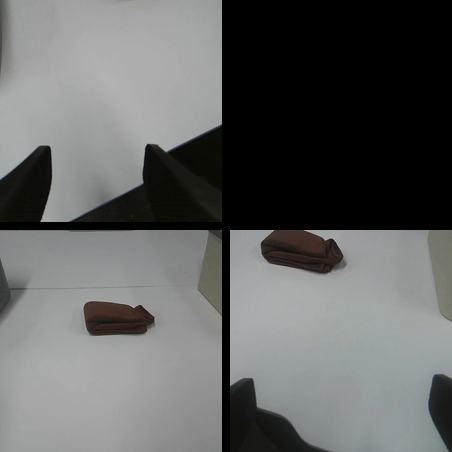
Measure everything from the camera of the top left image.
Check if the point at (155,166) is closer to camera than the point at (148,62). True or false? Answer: True
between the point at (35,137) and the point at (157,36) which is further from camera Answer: The point at (157,36)
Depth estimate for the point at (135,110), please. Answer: 15.1 inches
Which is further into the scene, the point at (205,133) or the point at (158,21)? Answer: The point at (158,21)
